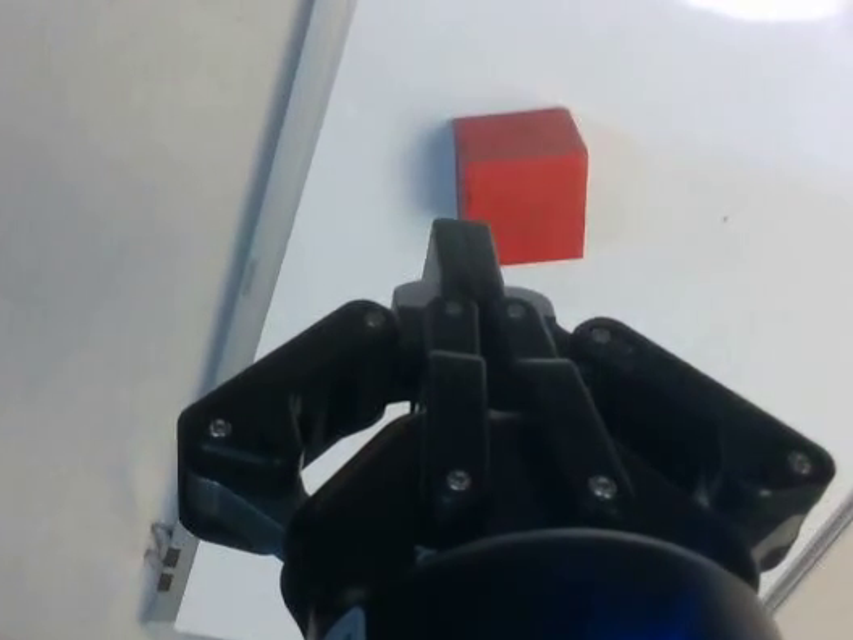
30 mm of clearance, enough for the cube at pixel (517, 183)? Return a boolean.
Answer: false
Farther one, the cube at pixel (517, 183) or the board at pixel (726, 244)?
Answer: Farther: the board
